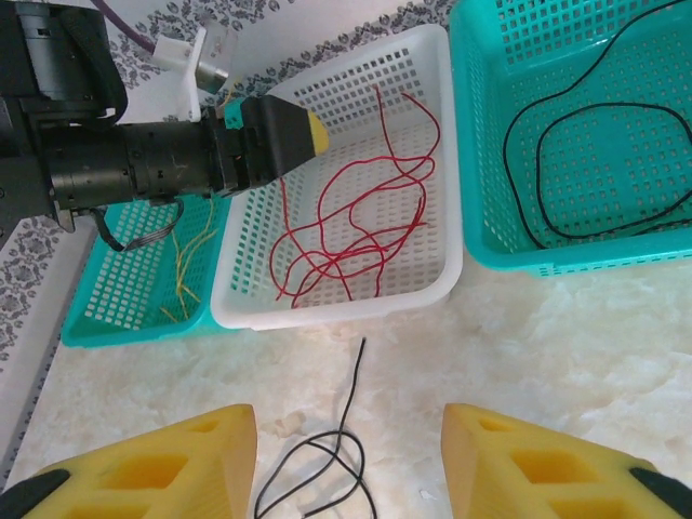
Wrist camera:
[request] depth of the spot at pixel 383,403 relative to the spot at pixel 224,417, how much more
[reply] 34 cm
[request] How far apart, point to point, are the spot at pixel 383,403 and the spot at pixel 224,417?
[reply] 36 cm
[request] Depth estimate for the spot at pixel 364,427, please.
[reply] 42 cm
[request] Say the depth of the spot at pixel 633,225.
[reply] 37 cm
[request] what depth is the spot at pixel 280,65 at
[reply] 61 cm
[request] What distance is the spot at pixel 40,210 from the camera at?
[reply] 25 cm
